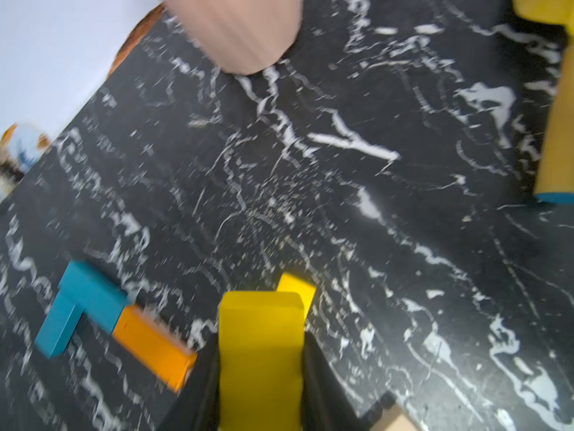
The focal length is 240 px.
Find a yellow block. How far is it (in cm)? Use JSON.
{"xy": [262, 318], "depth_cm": 8.0}
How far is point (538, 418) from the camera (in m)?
0.16
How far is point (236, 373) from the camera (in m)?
0.08
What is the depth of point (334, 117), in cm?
22.7
